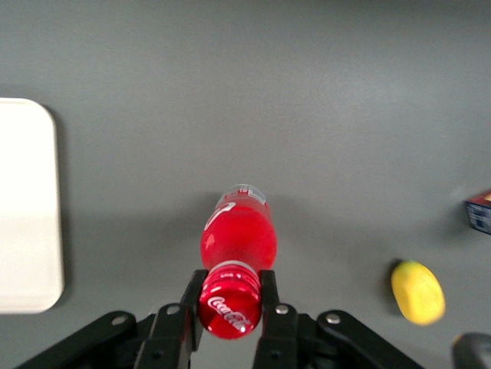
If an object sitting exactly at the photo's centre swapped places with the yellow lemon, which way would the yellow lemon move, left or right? Left
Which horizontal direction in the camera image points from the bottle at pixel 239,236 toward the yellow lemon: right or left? Right
